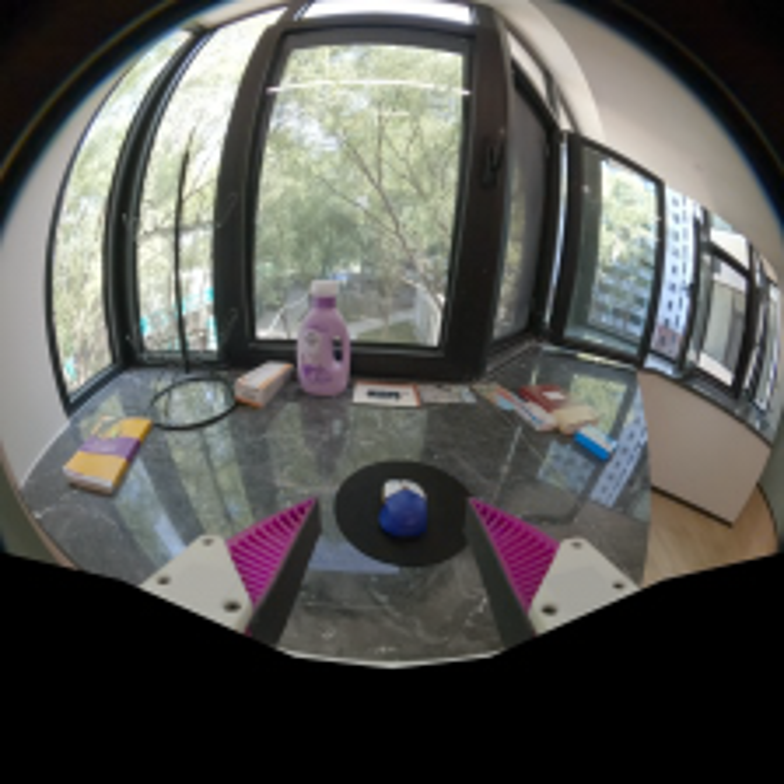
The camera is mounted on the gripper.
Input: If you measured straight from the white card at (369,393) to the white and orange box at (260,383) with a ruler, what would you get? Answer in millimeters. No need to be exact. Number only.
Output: 264
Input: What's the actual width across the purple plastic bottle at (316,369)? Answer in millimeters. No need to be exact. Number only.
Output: 114
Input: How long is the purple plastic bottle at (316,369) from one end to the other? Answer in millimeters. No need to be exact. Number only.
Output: 261
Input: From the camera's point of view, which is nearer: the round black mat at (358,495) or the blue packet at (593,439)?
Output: round black mat
